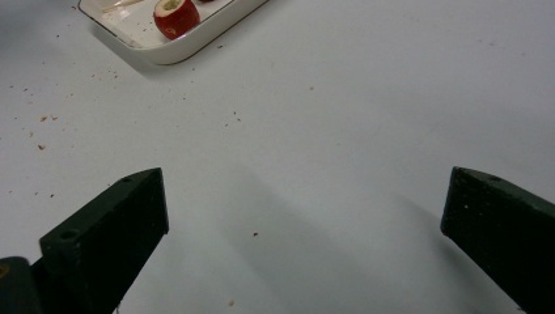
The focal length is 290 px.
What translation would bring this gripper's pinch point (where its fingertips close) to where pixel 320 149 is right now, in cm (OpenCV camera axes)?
(1.1, -1.0, 2.0)

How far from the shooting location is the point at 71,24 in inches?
10.43

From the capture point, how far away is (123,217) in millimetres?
69

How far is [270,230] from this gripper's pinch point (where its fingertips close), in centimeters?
2.7

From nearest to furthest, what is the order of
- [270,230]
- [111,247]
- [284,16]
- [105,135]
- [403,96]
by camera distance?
[111,247] → [270,230] → [403,96] → [105,135] → [284,16]

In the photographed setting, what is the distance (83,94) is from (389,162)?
0.203m

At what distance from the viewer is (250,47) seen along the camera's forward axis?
0.188m

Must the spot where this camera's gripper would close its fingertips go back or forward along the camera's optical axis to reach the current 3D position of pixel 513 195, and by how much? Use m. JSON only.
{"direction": "back", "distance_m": 0.048}

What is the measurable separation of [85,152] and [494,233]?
0.191m

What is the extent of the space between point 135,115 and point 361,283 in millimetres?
154

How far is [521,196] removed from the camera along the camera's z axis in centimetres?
6.4

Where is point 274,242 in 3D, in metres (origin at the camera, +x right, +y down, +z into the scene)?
(-0.001, 0.034, 0.113)

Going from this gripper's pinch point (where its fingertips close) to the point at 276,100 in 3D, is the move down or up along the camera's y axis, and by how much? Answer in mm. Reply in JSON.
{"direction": "up", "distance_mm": 38}

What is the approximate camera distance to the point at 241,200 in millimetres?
126

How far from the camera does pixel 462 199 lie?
78 mm

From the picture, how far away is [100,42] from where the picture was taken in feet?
0.765

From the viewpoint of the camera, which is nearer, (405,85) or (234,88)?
(405,85)

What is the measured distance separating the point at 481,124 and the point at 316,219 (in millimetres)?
84

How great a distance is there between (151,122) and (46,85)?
0.115m

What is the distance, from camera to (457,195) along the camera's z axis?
7.9 centimetres

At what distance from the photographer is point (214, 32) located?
19.4cm

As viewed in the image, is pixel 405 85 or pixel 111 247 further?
pixel 405 85

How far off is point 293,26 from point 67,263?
181 mm

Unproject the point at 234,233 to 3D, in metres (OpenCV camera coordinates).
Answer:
(-0.017, 0.032, 0.118)

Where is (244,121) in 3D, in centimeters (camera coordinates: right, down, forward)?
(-1.8, -1.9, 15.2)

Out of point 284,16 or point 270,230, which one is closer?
point 270,230

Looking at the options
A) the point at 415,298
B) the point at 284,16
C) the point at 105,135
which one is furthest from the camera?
the point at 284,16
